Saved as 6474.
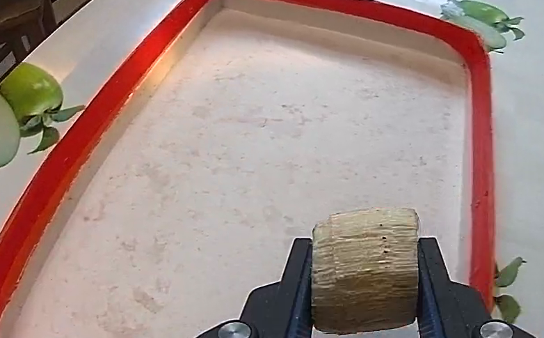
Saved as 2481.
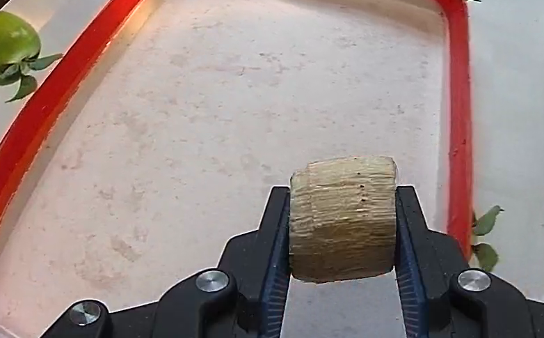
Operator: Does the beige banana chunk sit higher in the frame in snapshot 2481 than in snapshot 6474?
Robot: yes
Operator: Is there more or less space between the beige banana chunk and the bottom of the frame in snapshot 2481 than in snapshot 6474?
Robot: more
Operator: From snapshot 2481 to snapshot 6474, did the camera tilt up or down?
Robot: up
